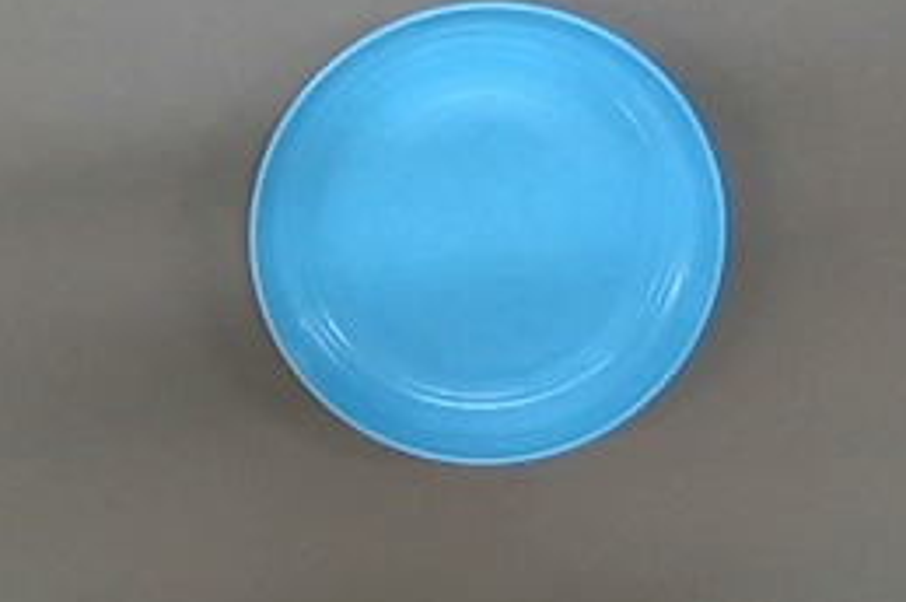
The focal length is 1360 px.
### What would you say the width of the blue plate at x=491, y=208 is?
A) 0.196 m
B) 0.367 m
A

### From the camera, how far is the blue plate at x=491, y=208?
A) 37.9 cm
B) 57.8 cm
B

